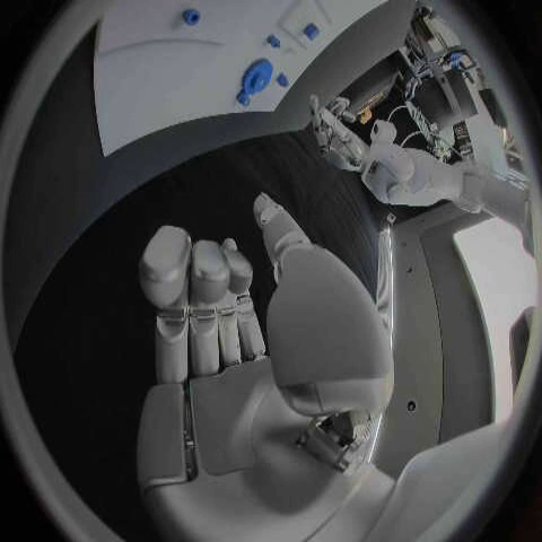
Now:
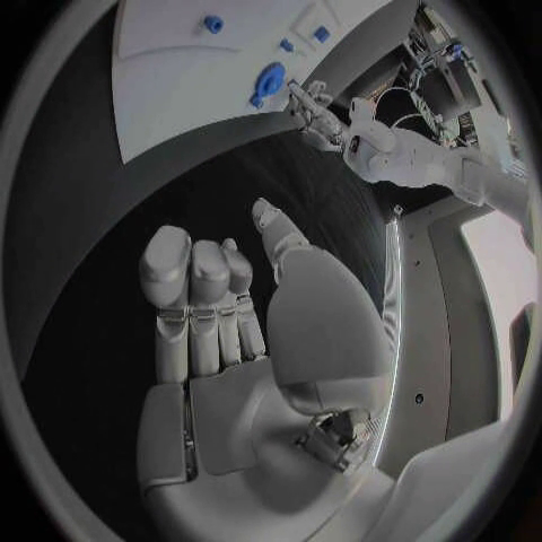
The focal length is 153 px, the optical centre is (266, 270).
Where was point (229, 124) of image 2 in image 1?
[215, 121]
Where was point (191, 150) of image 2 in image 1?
[175, 146]
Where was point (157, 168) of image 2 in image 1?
[140, 163]
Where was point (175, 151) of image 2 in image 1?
[159, 147]
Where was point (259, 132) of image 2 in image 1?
[248, 131]
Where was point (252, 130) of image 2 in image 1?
[240, 129]
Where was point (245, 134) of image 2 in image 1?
[233, 133]
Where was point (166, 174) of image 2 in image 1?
[150, 169]
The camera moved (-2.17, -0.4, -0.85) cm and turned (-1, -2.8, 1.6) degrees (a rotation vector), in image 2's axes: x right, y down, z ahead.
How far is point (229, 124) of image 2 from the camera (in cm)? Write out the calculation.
Same point in image 1: (215, 121)
Lens distortion: too large to triangulate
Estimated depth: about 24.7 cm
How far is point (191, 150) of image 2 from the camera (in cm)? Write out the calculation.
Same point in image 1: (175, 146)
Lens distortion: too large to triangulate
Estimated depth: about 22.8 cm
